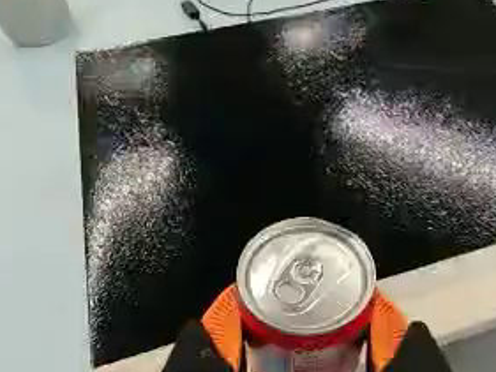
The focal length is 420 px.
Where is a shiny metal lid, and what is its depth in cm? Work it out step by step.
Pixel: (304, 270)
Edges: (237, 275), (375, 275)
Size in pixels = 375 - 237 = 138 px
Actual size ~ 5.7 cm
Distance from the camera = focal length * actual size / size in pixels = 420 * 5.7 / 138 = 17.3 cm
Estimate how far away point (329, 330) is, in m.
0.162
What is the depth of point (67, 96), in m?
1.625
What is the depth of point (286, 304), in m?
0.168
